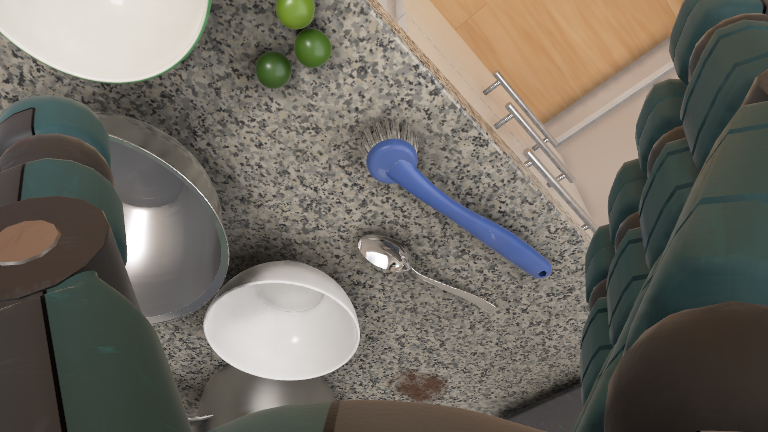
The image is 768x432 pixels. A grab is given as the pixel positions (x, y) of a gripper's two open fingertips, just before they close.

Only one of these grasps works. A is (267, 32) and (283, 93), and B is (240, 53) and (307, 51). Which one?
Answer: A

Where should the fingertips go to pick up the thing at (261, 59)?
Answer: [[244, 51], [305, 76]]

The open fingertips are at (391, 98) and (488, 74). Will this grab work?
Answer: No

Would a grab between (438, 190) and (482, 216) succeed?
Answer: No

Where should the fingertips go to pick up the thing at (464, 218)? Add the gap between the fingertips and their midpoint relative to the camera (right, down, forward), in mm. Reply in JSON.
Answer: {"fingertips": [[433, 214], [479, 183]], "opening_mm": 53, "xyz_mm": [66, -15, 496]}

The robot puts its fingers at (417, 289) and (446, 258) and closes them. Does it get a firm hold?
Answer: Yes

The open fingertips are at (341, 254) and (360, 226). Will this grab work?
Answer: No

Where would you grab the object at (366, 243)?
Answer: [[404, 279], [429, 251]]

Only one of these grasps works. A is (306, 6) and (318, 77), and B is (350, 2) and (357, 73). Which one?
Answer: A

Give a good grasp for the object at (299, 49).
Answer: [[309, 14], [318, 70]]

